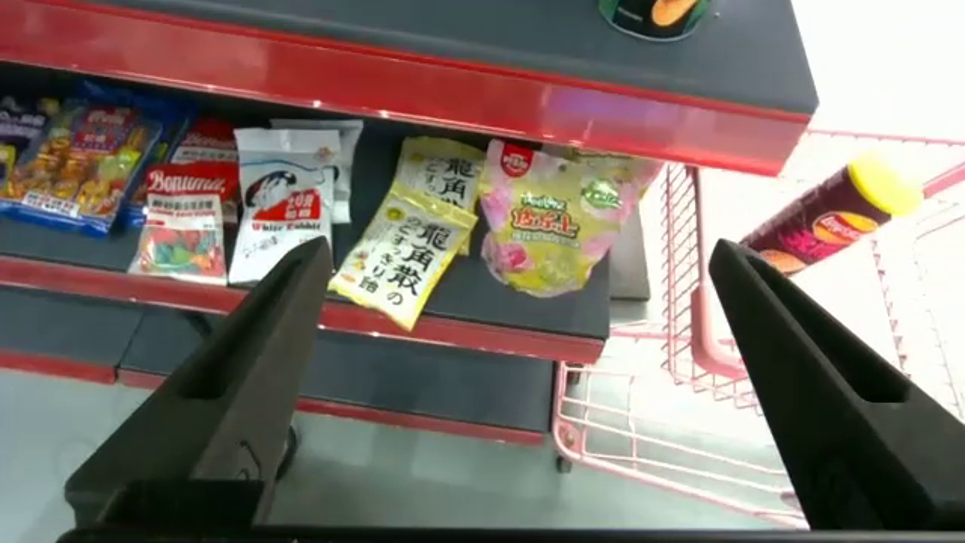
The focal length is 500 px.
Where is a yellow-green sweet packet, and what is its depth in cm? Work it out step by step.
Location: (403, 248)
Endpoints: (366, 229), (440, 275)
Size in the image = √((440 - 366)² + (275 - 229)²) = 87 px
Actual size ≈ 12.3 cm
Distance = focal length · actual size / size in the image = 500 · 12.3 / 87 = 70.7 cm
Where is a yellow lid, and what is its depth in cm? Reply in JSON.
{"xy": [885, 184], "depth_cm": 43.0}
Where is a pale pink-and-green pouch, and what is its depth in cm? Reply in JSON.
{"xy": [551, 227], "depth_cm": 58.3}
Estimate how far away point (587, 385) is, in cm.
114.0
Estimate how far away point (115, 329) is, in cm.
102.0
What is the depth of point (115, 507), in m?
0.06
